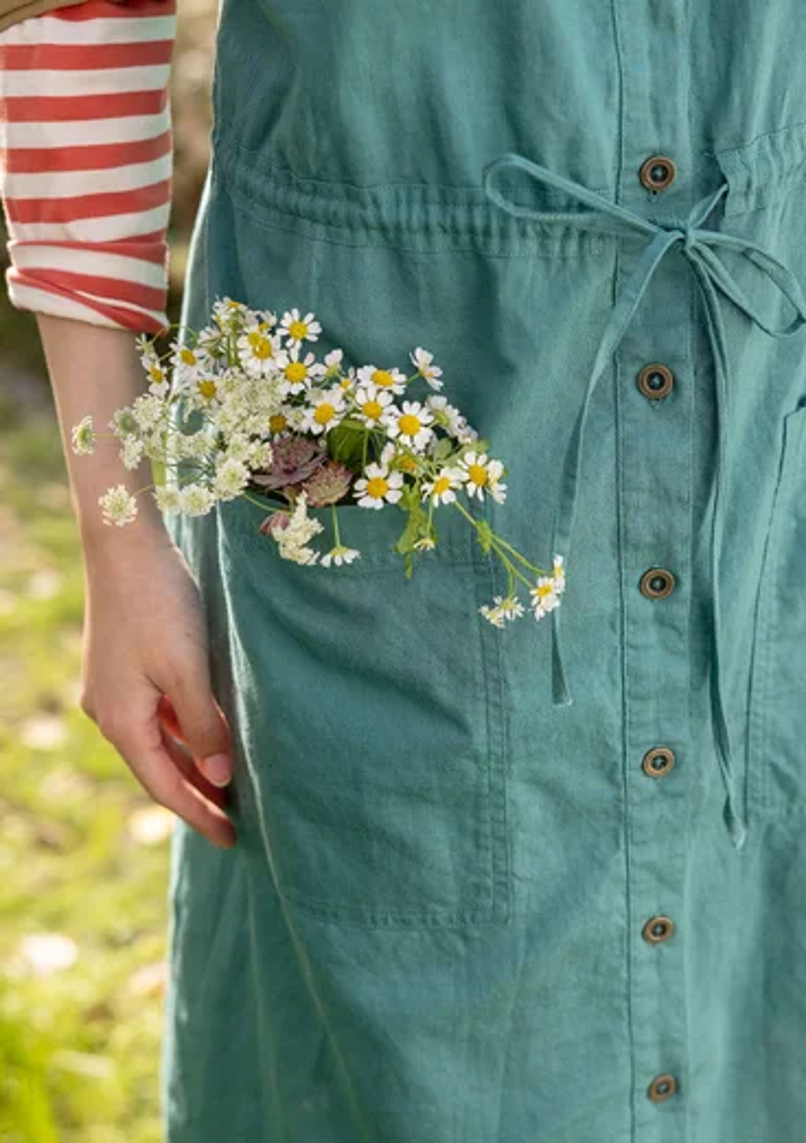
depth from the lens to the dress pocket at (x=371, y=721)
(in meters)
approx. 1.360 meters
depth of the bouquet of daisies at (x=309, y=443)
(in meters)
approx. 1.299 meters
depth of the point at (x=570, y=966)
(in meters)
approx. 1.395 meters
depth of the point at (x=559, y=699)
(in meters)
approx. 1.324 meters
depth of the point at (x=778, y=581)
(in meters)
approx. 1.411 meters
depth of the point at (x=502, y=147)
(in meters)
approx. 1.283 meters
